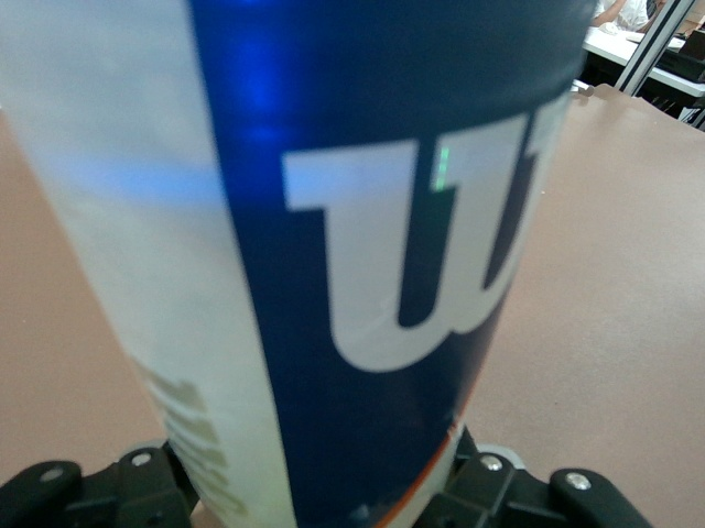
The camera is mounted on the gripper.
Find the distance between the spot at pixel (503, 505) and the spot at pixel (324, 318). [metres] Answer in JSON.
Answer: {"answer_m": 0.066}
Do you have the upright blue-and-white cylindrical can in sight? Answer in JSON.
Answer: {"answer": true}
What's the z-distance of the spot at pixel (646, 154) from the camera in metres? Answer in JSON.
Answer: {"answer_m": 0.679}
